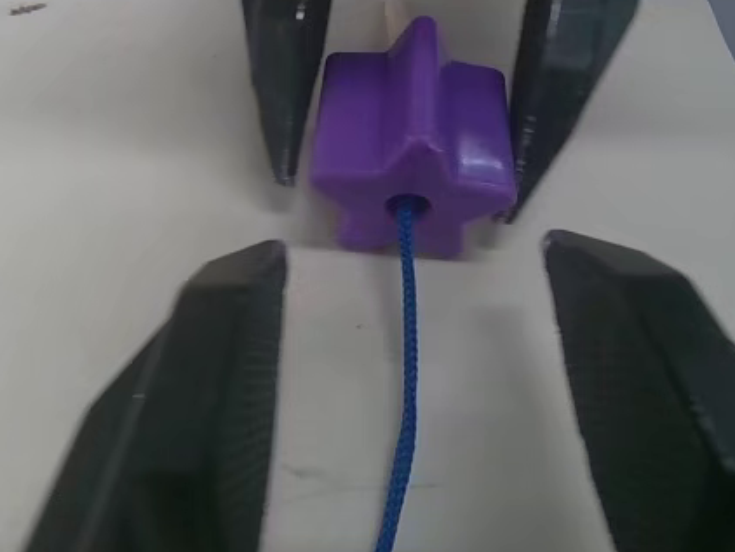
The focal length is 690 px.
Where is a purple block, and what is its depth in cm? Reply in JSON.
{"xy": [415, 126], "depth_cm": 10.0}
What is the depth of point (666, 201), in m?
0.133
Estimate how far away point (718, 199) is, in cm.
13.5
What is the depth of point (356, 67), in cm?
11.8
